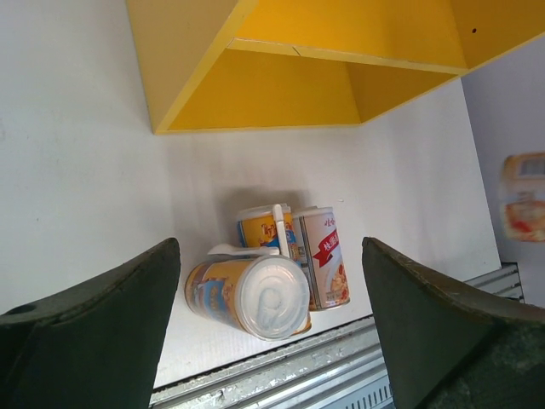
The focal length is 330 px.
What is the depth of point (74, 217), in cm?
32.2
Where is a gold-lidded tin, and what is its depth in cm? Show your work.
Location: (258, 296)
Opposite edges: (247, 258), (247, 331)
Span in the image = 331 - 258 = 73 px
Real span ≈ 5.7 cm
Distance from the camera = focal length * real span / span in the image = 330 * 5.7 / 73 = 25.8 cm
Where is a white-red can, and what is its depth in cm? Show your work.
Location: (315, 226)
Opposite edges: (311, 208), (330, 308)
Span in the image = sqrt((330 - 311)^2 + (308 - 208)^2) = 102 px
Real span ≈ 12.0 cm
Distance from the camera = focal length * real span / span in the image = 330 * 12.0 / 102 = 38.8 cm
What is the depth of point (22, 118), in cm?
31.3
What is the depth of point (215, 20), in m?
0.215
